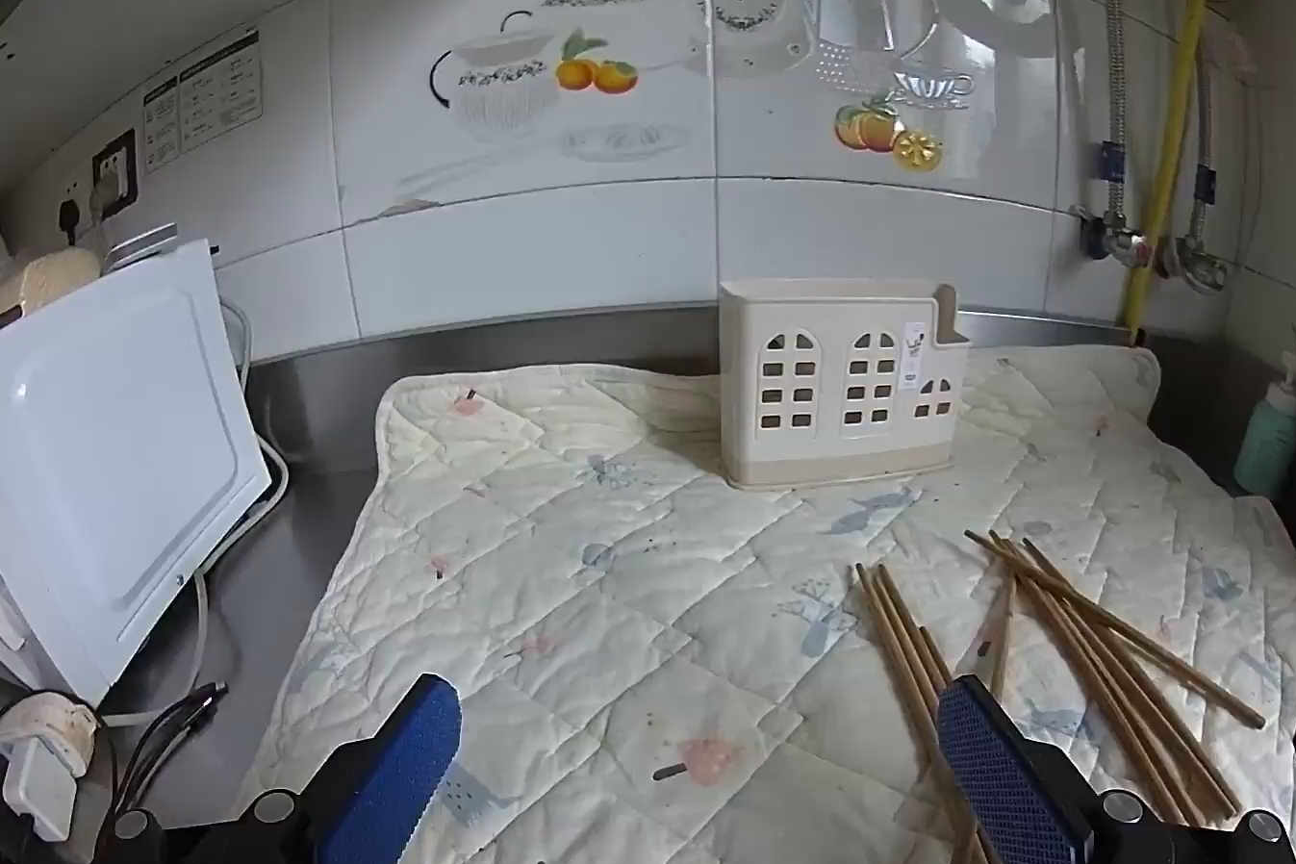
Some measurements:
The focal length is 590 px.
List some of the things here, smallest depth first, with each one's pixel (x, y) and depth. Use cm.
- wooden chopstick: [1077, 651]; 27.2 cm
- beige plastic utensil holder: [825, 381]; 39.8 cm

